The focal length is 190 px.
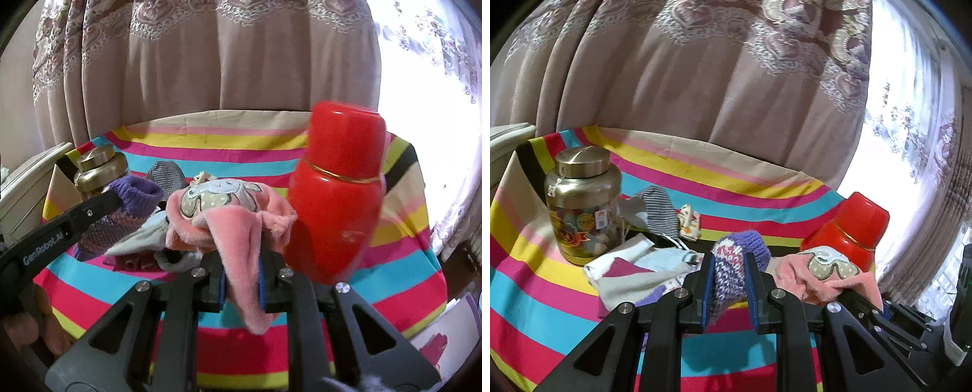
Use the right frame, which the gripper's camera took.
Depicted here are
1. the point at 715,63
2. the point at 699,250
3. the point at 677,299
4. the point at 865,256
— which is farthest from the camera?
the point at 715,63

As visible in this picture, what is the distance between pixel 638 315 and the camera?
61 millimetres

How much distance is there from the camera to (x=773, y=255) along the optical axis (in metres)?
0.415

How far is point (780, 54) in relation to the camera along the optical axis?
14.60 inches

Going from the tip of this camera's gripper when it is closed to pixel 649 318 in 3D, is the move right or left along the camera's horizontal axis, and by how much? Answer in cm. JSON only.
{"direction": "left", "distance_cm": 3.2}

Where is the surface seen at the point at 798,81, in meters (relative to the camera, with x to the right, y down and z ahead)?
(0.219, -0.387, 0.445)

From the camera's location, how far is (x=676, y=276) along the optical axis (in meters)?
0.210

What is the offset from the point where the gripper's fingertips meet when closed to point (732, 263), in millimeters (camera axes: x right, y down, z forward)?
(3, 0, -18)

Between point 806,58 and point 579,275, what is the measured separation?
2.509 feet

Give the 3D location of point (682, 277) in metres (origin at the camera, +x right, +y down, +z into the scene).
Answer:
(-0.056, 0.086, 0.211)

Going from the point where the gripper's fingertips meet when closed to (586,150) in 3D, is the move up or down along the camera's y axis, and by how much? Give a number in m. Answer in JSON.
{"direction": "up", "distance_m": 0.120}

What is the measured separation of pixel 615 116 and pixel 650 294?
19.02 inches

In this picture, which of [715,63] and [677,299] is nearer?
[677,299]

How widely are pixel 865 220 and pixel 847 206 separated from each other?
3.8 centimetres

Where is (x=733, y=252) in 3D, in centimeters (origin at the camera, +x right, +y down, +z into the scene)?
(0.4, 2.9, 11.8)

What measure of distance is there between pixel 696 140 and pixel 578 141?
13.83 inches

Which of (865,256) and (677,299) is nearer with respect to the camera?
(677,299)

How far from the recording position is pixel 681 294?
0.072m

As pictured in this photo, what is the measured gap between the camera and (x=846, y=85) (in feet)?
1.369

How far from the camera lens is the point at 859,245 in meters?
0.210

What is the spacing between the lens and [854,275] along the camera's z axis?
0.128 meters

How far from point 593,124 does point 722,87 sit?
392 millimetres

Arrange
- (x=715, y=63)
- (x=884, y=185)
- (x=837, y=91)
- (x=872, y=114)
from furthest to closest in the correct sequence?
(x=884, y=185) > (x=872, y=114) > (x=837, y=91) > (x=715, y=63)

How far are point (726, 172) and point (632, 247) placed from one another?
374 millimetres

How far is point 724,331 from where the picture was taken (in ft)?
0.721

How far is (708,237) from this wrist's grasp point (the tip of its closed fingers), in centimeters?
28.6

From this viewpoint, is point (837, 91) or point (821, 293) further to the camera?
point (837, 91)
